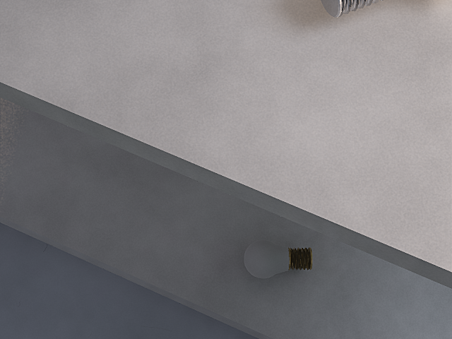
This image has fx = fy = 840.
**The surface at x=406, y=40 closer than 0.49 metres to the lens? Answer yes or no.**
yes

**i need the depth for the bulb located at x=275, y=258
A rough figure will do.**
0.49 metres, roughly.

**Depth estimate for the surface at x=251, y=244, please. A rough figure will do.**
Close to 0.50 metres.

**Hey, which is nearer the camera, the surface at x=272, y=143 or the surface at x=291, y=273?**
That would be the surface at x=272, y=143.

**what depth is the surface at x=289, y=34 at
A rough figure will do.**
Maybe 0.33 metres.

**The surface at x=151, y=176 is less than 0.2 metres from camera, true? Answer yes or no.**
no

**Now find how far the surface at x=406, y=40 is from the bulb located at x=275, y=258. A rough figure will do.**
That's roughly 0.19 metres.

